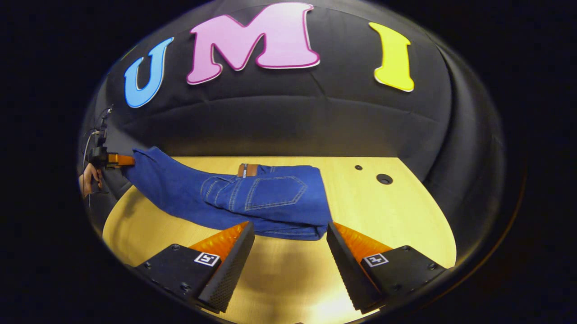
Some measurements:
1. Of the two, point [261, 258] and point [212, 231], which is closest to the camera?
point [261, 258]
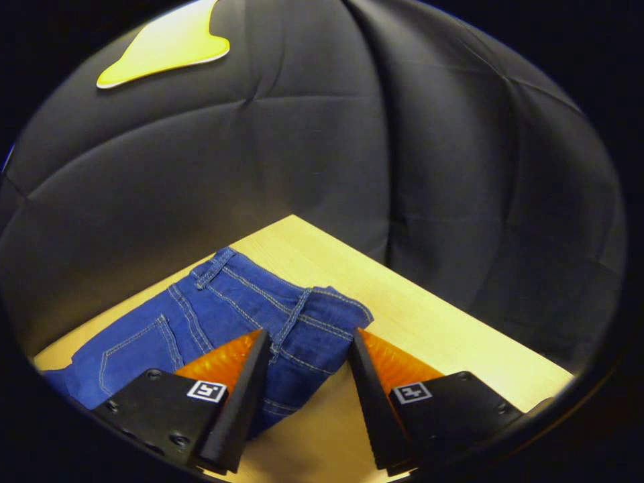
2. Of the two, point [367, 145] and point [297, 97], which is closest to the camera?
point [297, 97]
